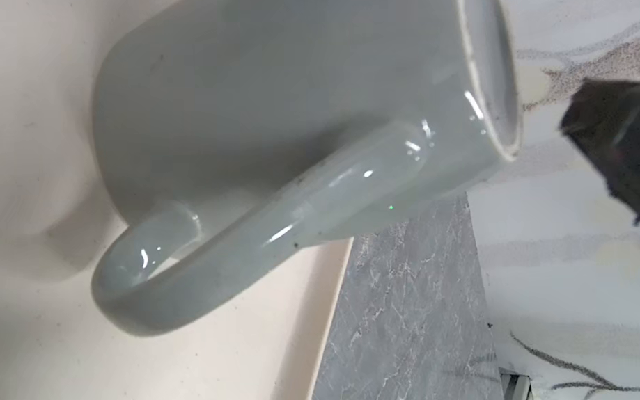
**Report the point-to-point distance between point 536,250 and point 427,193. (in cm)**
I'd say 51 cm.

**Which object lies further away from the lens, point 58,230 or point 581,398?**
Point 581,398 lies farther out.

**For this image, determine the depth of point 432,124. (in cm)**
Roughly 10 cm from the viewpoint.

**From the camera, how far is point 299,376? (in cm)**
Roughly 19 cm.

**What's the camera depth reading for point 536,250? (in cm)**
Around 56 cm.

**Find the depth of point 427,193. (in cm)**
I'd estimate 10 cm.

